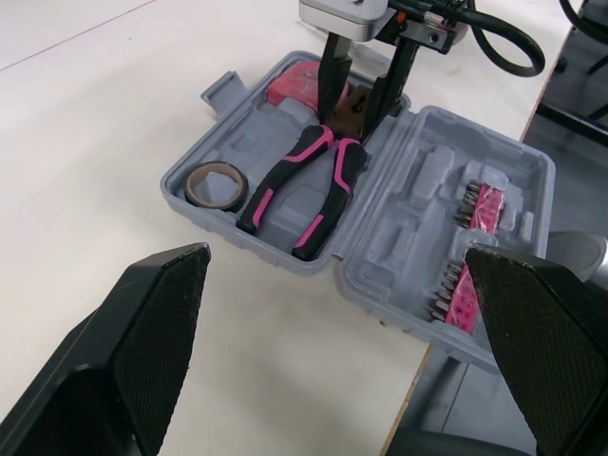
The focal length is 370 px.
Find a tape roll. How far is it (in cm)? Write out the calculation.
Position in the image: (222, 168)
Endpoints: (186, 180), (247, 189)
Size in the image = √((247 - 186)² + (189 - 180)²) = 62 px
True size ≈ 4.2 cm
Distance = focal length · true size / size in the image = 370 · 4.2 / 62 = 25.1 cm
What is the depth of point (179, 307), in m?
0.079
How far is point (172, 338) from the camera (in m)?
0.075
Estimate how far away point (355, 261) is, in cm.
22.8
